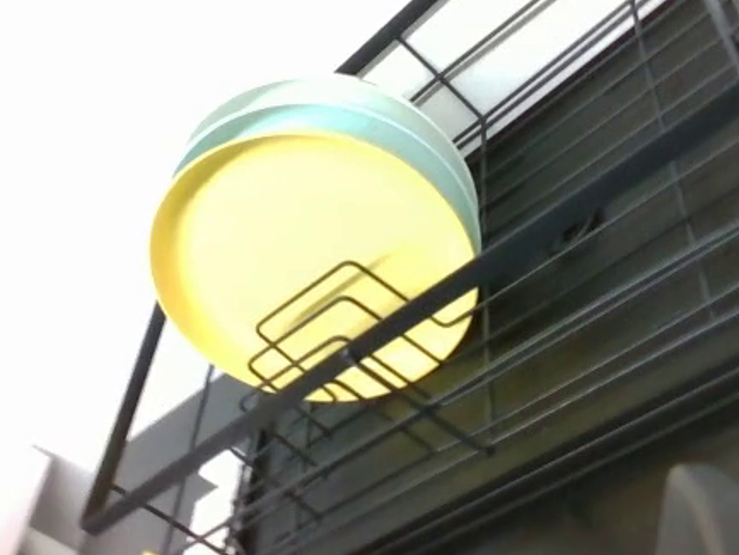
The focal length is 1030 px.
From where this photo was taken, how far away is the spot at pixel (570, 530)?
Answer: 0.463 m
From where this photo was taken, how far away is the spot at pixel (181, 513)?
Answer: 0.739 m
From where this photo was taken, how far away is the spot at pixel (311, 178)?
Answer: 0.566 m
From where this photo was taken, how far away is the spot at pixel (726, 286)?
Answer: 0.469 m
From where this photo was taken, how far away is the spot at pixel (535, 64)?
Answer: 0.689 m
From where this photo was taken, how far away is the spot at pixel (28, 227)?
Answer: 0.807 m
